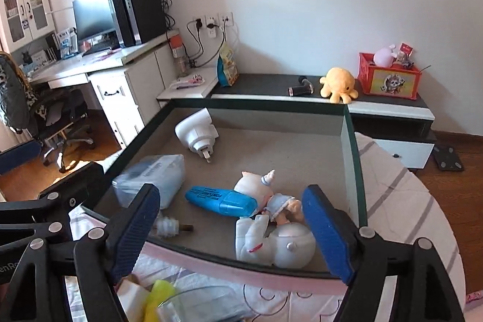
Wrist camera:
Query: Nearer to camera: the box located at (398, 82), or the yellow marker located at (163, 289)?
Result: the yellow marker
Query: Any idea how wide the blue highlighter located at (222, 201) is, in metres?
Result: 0.024 meters
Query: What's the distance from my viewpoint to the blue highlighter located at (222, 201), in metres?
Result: 0.205 meters
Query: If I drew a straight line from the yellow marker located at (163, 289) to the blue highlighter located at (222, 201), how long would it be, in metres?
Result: 0.103 meters
